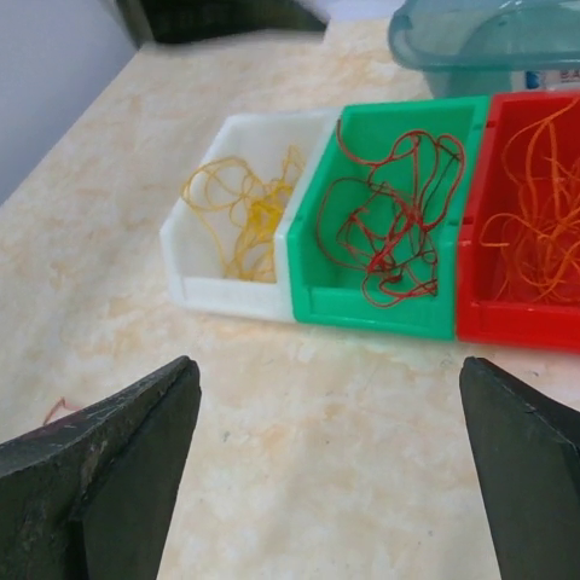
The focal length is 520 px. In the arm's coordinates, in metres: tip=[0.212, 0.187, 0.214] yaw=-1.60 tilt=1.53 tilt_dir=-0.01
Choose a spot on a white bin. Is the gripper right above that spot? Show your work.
White bin: at (220, 296)
Going straight down, the gripper lands at: (447, 534)
Error right in the image ≈ -0.154 m
Error up in the image ≈ 0.180 m
Image right, in the arm's axes = (cos(yaw), sin(yaw)) = (cos(-1.60), sin(-1.60)) = (-0.029, -1.000)
Image up, in the arm's axes = (-sin(yaw), cos(yaw)) = (1.000, -0.029)
Move = error right × image right + error up × image up = -0.154 × (-0.029, -1.000) + 0.180 × (1.000, -0.029) = (0.184, 0.149) m
Goal = tip + move = (0.212, 0.187) + (0.184, 0.149) = (0.396, 0.336) m
Distance to move = √(0.184² + 0.149²) = 0.237 m
Lined up (within 0.02 m)? 0.237 ≥ 0.02, so no
